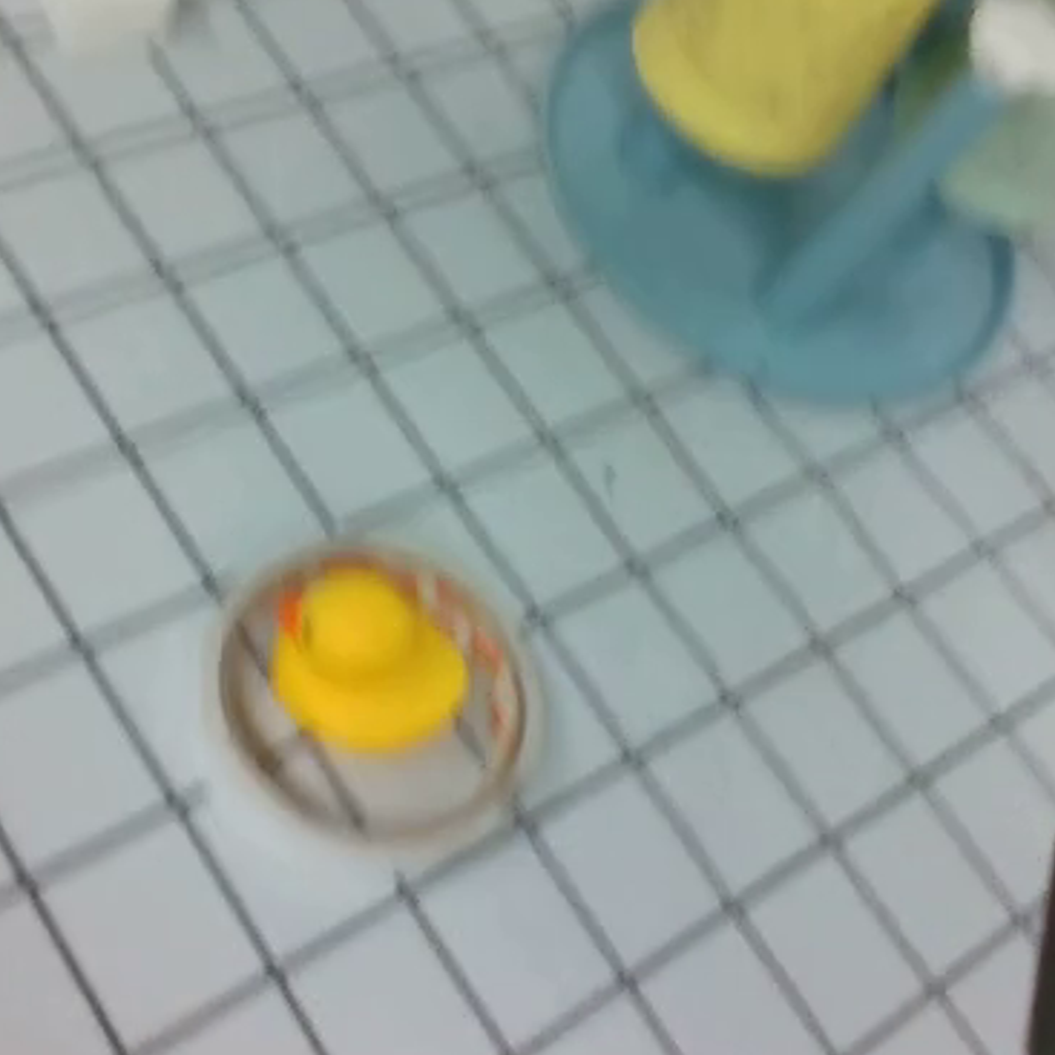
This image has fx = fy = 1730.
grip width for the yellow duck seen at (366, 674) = 0.051 metres
